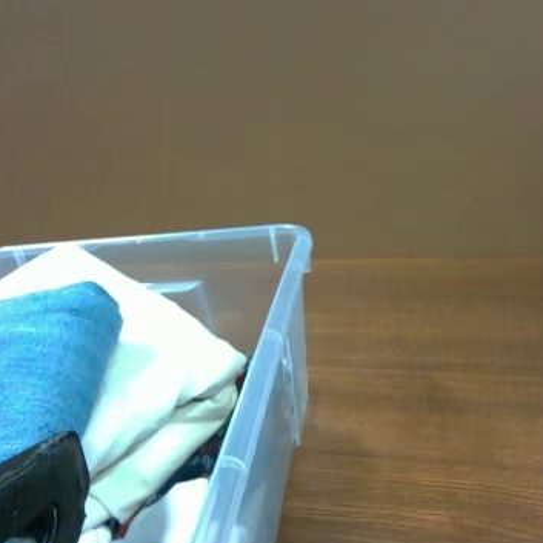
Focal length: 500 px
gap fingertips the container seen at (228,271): 30.5 centimeters
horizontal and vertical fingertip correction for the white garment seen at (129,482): 10.5 centimeters left, then 12.7 centimeters down
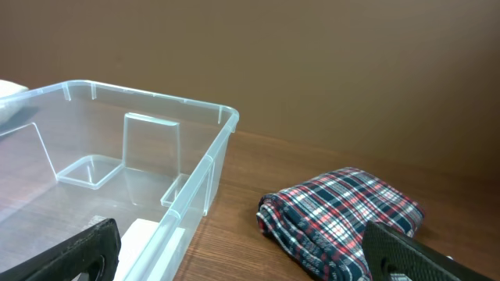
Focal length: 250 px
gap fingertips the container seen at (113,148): 40.1 centimeters
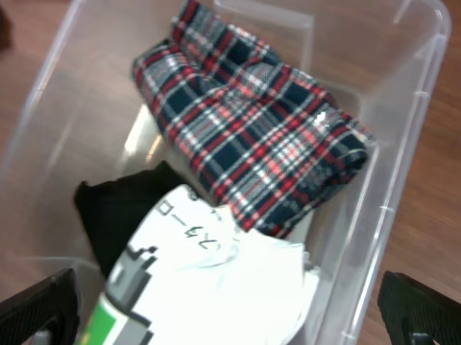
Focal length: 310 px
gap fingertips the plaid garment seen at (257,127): 20.5 centimeters
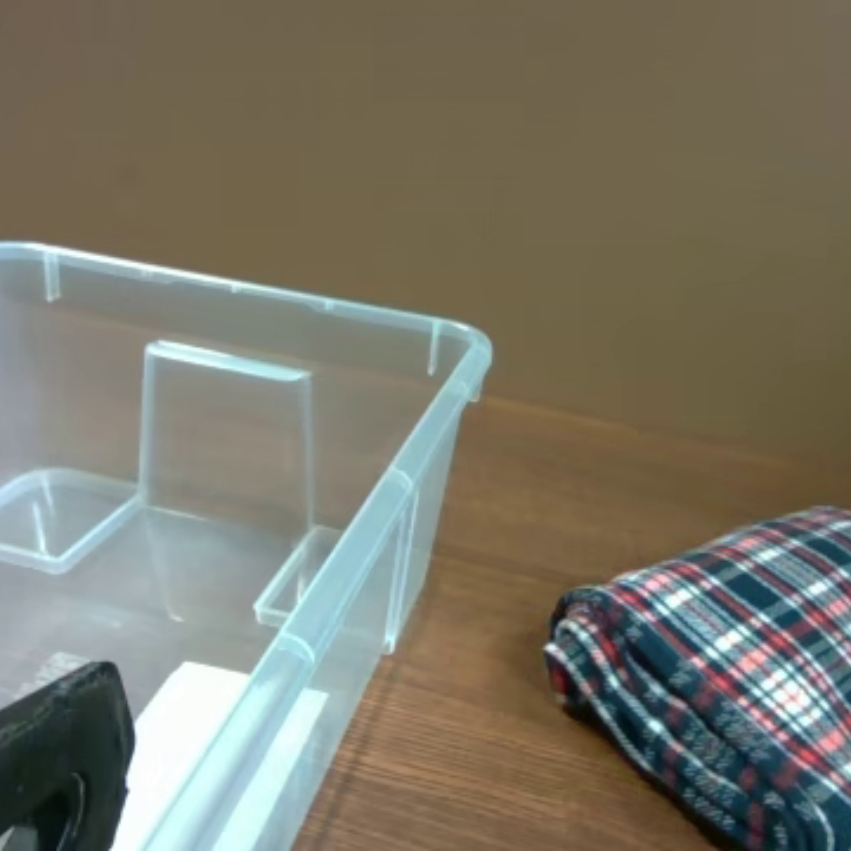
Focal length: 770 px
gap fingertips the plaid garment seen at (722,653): 24.6 centimeters
